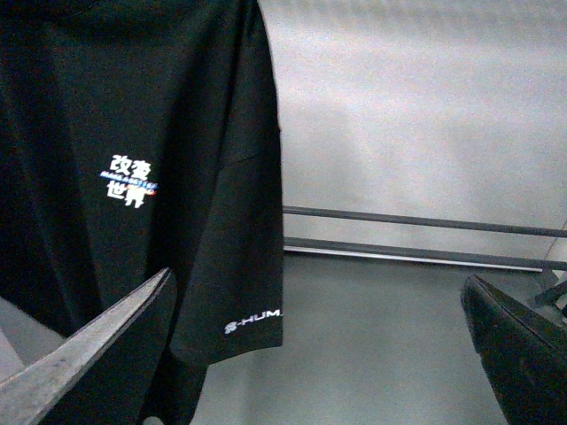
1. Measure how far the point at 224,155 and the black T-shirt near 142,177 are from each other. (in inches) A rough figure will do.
4 inches
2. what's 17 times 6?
102
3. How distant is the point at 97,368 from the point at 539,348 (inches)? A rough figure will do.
3 inches
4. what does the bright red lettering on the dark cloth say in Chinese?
The Chinese lettering is white, not red, and it reads 改变世界.
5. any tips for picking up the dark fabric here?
pinch a fold or loose edge
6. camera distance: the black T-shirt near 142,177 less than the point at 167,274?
no
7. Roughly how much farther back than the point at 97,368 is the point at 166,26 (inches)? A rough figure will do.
7 inches
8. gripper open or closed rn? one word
open
